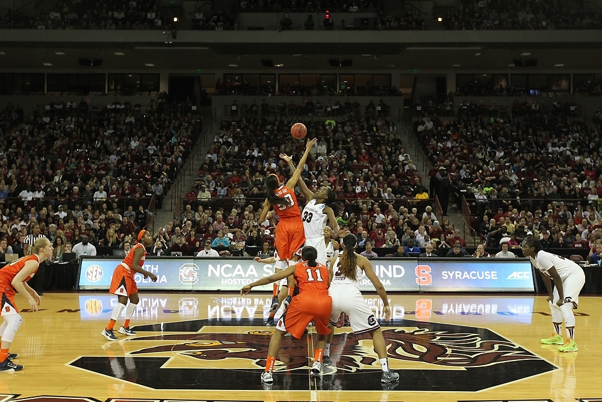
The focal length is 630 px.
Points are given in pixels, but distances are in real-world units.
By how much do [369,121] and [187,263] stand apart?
1508cm

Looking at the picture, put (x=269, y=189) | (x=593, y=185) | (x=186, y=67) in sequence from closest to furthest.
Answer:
1. (x=269, y=189)
2. (x=593, y=185)
3. (x=186, y=67)

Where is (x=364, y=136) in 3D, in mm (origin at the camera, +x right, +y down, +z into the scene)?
(2861, -2902, 28203)

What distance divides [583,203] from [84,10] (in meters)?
24.2

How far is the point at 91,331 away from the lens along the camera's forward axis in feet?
35.7

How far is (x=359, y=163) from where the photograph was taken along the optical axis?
25.4m

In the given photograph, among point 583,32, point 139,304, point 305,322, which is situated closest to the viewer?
point 305,322

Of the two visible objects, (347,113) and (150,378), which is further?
(347,113)

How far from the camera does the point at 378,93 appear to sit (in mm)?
33656

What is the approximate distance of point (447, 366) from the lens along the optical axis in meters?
8.22

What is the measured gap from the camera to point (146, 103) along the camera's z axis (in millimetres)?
34531

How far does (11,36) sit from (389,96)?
18.8 m

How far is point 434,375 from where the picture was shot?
777 centimetres

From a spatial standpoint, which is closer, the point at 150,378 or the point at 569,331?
the point at 150,378

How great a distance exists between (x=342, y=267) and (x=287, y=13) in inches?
1010

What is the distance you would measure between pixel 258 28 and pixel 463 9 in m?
10.3

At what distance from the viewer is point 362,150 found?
2631 centimetres

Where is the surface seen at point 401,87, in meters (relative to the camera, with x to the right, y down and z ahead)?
(5.94, -6.75, 37.12)

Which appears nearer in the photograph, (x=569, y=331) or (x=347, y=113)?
(x=569, y=331)

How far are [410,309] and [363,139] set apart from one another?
15.2 metres

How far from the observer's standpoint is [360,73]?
118ft

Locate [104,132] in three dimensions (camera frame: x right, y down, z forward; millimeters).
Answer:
(-9320, -3225, 29688)

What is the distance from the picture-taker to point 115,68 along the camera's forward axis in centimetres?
3578
